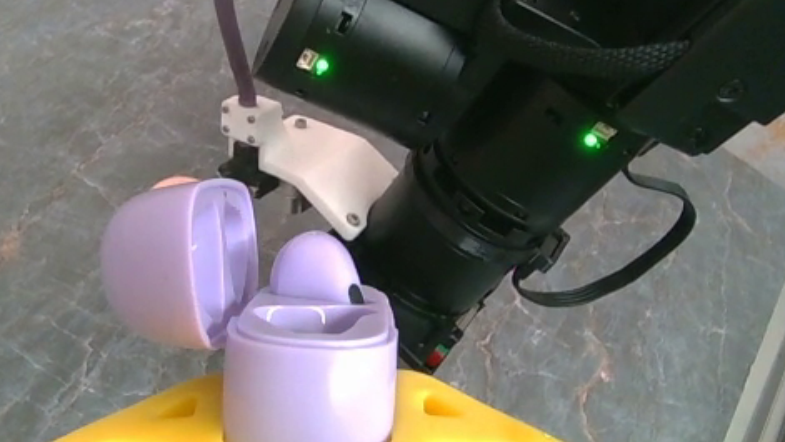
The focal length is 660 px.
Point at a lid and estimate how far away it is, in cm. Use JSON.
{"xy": [179, 252], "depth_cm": 7.2}
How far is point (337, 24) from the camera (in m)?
0.18
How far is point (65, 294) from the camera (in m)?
0.34
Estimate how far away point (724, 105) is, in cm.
16.3
